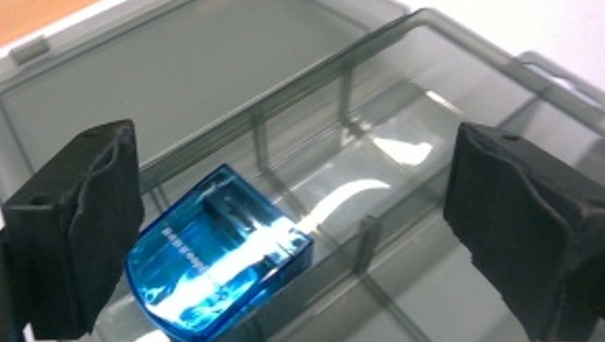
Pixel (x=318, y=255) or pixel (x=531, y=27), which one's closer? pixel (x=318, y=255)
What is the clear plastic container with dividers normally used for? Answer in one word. Storage
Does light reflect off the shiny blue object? Yes, there is a bright white glare across its surface.
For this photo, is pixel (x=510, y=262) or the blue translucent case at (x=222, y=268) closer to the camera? pixel (x=510, y=262)
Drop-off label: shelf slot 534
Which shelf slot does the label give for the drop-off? Shelf slot 534
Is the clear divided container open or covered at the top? The container is open at the top.
